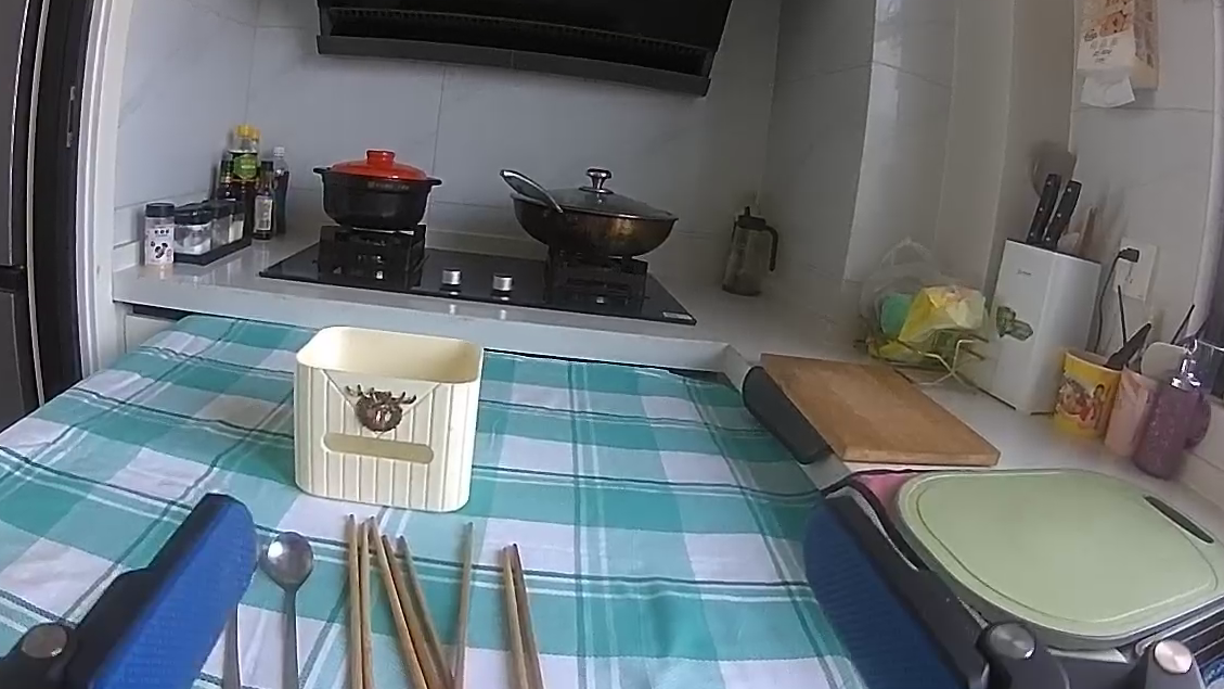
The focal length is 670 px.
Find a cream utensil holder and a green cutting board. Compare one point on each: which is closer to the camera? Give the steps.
Cream utensil holder: pixel (385, 429), depth ~ 53.7 cm
Green cutting board: pixel (1071, 556), depth ~ 38.5 cm
Depths: 38.5 < 53.7
Closer to the camera: green cutting board
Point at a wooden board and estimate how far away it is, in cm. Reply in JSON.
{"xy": [866, 409], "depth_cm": 69.5}
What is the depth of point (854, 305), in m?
1.071
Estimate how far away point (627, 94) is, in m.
1.471
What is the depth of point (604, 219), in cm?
113.0
